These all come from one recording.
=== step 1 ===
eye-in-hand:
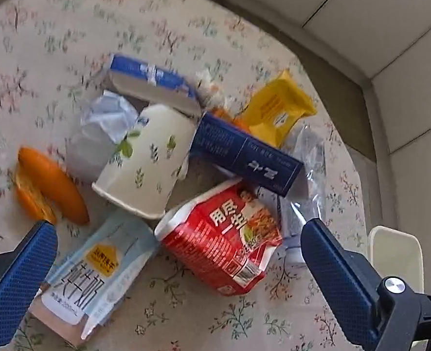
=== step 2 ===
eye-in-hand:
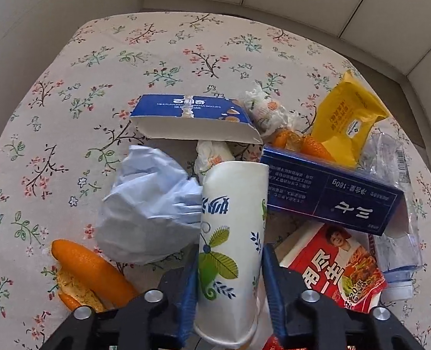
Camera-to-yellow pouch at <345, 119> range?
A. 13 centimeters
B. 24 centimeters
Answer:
B
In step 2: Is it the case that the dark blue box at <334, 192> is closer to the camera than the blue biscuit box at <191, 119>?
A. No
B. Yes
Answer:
B
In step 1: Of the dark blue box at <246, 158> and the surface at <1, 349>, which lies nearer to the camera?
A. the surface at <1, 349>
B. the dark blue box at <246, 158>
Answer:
A
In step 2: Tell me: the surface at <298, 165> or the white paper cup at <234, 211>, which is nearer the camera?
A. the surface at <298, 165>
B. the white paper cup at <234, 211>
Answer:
B
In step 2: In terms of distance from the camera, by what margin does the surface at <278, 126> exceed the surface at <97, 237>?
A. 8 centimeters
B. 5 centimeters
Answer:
A
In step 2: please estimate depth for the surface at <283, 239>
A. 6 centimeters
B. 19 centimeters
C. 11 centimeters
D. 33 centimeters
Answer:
B
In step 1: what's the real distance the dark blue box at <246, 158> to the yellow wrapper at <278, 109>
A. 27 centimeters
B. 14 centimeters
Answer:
B
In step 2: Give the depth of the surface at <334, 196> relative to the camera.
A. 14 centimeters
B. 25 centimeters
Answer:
A
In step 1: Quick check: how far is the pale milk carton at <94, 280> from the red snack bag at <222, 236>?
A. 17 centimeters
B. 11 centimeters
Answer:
B
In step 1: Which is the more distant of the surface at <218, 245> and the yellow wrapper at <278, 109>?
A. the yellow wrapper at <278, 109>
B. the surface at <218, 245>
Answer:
A
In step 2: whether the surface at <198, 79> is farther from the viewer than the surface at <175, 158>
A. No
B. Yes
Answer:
B
